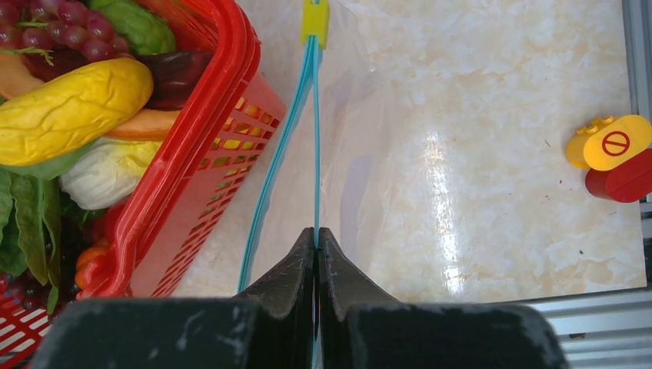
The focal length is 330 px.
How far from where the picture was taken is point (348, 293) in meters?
0.08

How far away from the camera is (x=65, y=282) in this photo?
35.8 centimetres

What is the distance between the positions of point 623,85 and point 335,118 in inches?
11.74

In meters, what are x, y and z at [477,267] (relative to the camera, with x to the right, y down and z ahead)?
(0.171, 0.092, 0.376)

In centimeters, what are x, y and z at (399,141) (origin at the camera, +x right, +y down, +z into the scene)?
(8.2, -5.0, 37.1)

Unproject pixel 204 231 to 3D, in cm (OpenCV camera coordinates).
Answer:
(-12.5, 4.5, 34.0)

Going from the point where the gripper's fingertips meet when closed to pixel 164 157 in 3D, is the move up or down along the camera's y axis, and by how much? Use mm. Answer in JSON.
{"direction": "up", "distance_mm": 34}

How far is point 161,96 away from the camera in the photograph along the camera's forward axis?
0.916 ft

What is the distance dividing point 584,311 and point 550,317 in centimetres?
3.6

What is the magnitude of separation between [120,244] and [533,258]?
393mm

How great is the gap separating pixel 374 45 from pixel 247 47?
253 mm

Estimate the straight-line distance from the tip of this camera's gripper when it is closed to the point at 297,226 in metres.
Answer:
0.25

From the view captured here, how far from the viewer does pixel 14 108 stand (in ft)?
0.71

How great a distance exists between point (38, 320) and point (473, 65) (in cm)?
56.9

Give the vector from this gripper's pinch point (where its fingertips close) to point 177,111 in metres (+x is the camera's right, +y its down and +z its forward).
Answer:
(-0.118, -0.082, 0.122)

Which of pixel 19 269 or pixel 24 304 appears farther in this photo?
pixel 24 304

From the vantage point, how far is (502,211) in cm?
36.6

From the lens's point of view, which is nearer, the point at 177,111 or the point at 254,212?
the point at 177,111

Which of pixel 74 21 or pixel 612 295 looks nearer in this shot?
pixel 74 21

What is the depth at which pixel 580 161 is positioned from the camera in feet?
1.09

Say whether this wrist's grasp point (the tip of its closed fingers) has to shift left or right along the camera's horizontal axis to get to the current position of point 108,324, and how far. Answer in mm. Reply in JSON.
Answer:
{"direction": "left", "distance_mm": 17}

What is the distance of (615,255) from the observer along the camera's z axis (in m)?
0.35

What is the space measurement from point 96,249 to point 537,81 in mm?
504

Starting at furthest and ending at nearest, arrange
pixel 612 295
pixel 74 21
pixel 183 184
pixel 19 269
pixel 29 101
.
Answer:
1. pixel 612 295
2. pixel 19 269
3. pixel 74 21
4. pixel 29 101
5. pixel 183 184

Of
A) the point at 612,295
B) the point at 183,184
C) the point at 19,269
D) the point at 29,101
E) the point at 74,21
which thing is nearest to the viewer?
the point at 183,184

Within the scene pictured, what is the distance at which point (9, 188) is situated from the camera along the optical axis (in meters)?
0.30

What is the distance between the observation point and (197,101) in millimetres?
144
